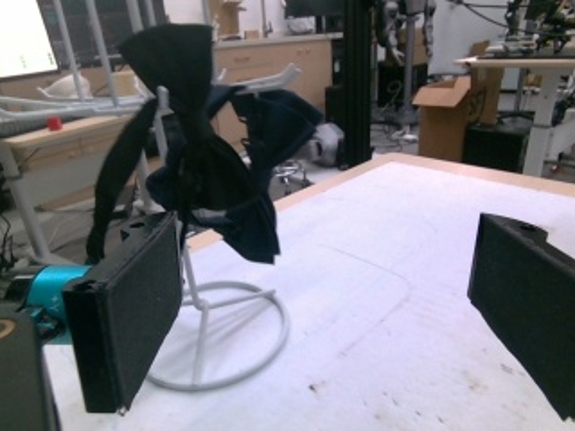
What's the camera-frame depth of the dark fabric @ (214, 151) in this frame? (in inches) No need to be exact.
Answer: 8 inches
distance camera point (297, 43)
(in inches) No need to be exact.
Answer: 127 inches
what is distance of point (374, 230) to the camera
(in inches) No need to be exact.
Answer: 20 inches
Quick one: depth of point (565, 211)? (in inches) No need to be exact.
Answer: 20 inches
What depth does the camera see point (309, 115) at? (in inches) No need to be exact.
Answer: 10 inches
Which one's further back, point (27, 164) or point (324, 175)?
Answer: point (324, 175)
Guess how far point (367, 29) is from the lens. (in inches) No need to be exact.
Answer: 57 inches
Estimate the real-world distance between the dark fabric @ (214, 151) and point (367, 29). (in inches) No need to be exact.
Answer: 56 inches
